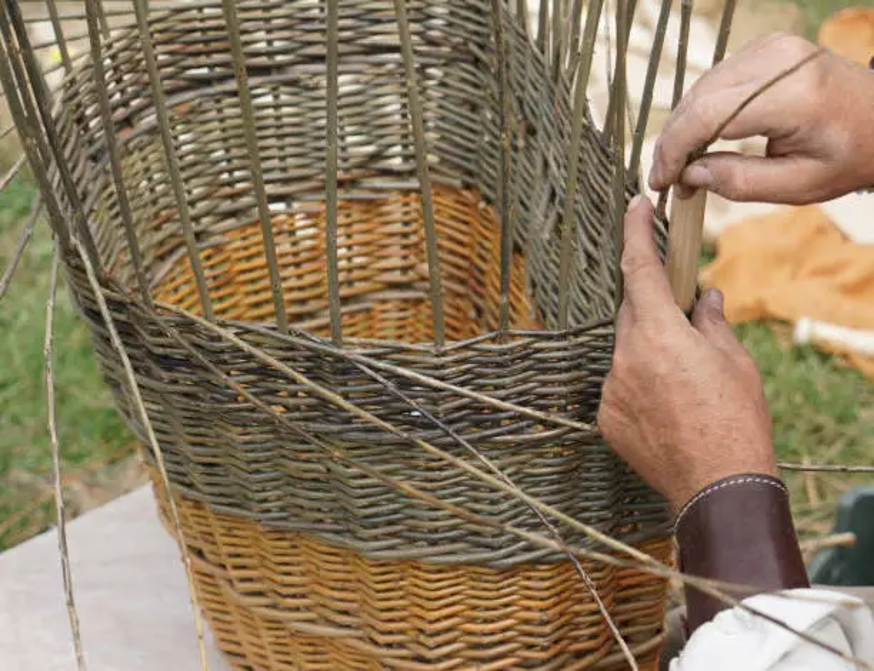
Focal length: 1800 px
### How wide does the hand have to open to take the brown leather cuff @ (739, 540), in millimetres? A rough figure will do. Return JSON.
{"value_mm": 95}

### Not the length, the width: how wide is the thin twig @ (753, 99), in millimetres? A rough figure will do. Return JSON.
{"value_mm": 5}

